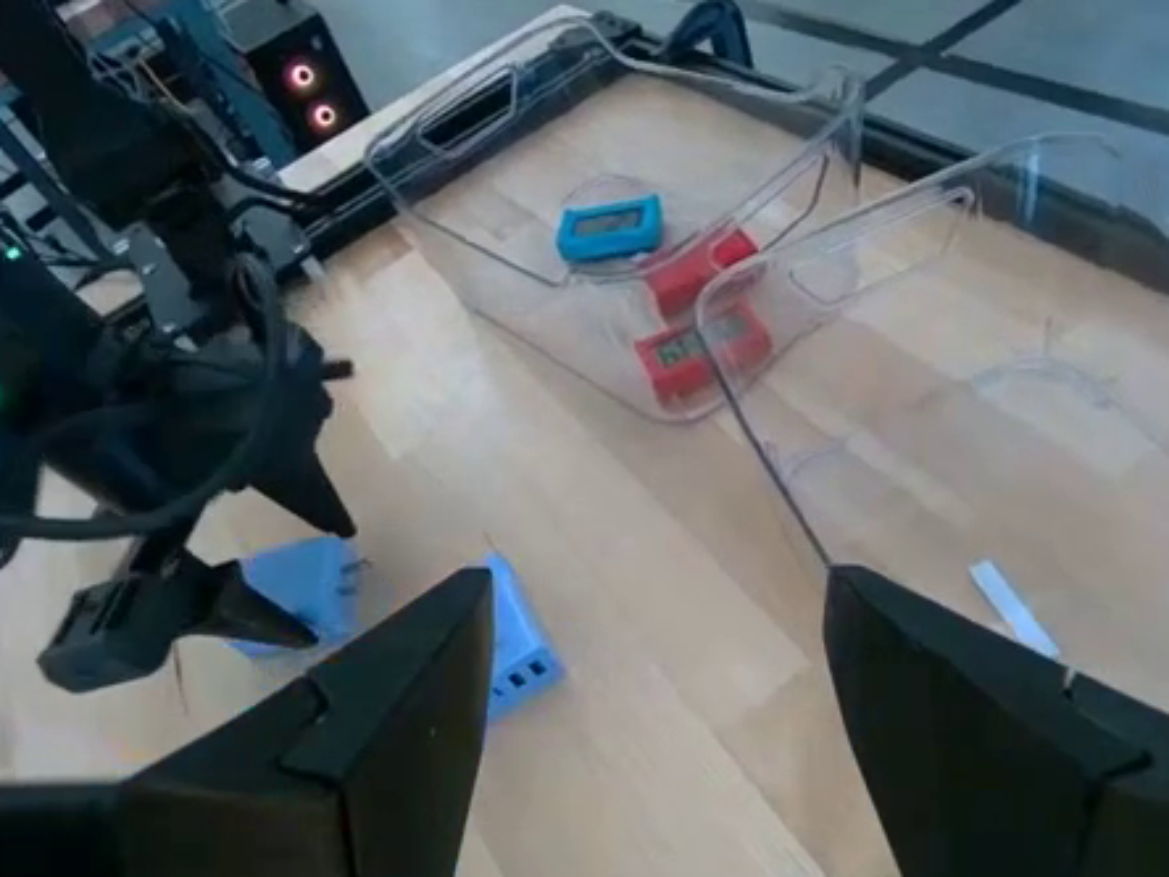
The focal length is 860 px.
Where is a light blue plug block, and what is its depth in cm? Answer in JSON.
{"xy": [525, 659], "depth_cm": 34.8}
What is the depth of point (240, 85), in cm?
210.5
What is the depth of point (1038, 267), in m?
0.426
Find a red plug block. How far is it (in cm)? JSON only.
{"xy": [683, 277], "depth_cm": 48.0}
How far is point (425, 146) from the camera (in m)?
0.681
